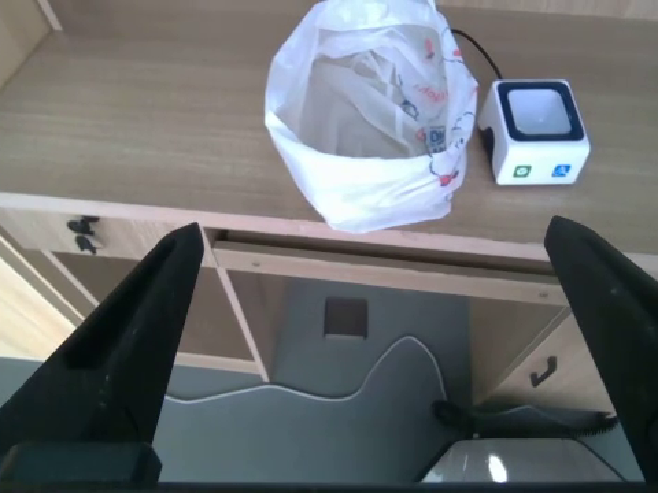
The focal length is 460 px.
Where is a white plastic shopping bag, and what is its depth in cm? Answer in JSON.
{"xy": [372, 84], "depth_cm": 59.2}
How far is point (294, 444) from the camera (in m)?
1.008
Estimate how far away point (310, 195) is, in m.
0.421
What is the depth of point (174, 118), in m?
0.568
